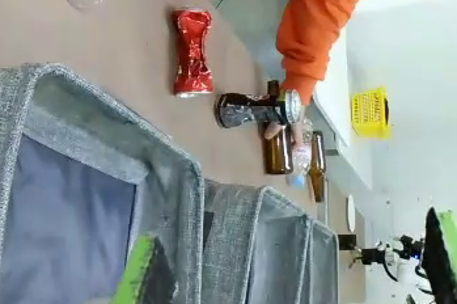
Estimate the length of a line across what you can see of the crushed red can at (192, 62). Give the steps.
Actual size ≈ 11.9 cm
Edges: (192, 8), (193, 94)
Size in pixels = √((193 - 192)² + (94 - 8)²) = 86 px
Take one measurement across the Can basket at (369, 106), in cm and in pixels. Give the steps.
Actual size ≈ 25.9 cm
Edges: (367, 90), (372, 137)
Size in pixels = √((372 - 367)² + (137 - 90)²) = 47 px
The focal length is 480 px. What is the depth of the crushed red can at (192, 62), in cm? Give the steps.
Depth = focal length × actual size / size in pixels = 480 × 11.9 / 86 = 66.4 cm
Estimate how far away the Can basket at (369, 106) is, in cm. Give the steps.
Depth = focal length × actual size / size in pixels = 480 × 25.9 / 47 = 264.5 cm
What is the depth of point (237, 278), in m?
0.546
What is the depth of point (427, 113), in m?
3.472
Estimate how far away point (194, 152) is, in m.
0.675
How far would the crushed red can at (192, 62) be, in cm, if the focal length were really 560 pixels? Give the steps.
Depth = focal length × actual size / size in pixels = 560 × 11.9 / 86 = 77.5 cm
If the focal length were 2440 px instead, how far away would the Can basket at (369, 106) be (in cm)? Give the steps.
Depth = focal length × actual size / size in pixels = 2440 × 25.9 / 47 = 1344.6 cm
